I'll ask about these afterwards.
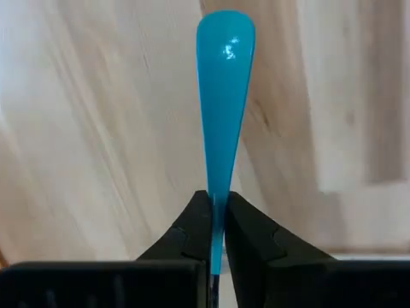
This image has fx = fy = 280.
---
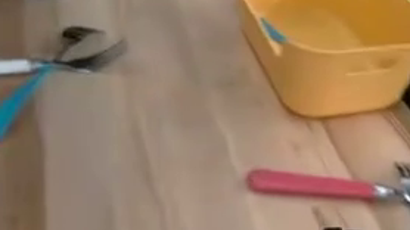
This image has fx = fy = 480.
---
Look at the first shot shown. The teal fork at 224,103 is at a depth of 85 millimetres.
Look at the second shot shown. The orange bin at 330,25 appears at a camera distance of 540 millimetres.
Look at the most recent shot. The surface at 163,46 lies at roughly 506 millimetres from the camera.
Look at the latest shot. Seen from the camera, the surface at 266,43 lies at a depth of 439 millimetres.
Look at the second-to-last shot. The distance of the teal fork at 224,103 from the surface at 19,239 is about 202 millimetres.
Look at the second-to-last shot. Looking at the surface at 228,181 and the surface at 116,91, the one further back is the surface at 116,91.
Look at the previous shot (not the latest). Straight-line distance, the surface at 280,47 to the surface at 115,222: 147 millimetres.
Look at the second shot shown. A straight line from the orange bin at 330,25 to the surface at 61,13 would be 287 millimetres long.
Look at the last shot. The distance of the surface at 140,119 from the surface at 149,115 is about 9 millimetres.
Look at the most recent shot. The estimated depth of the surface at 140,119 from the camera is 419 millimetres.
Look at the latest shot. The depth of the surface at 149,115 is 423 millimetres.
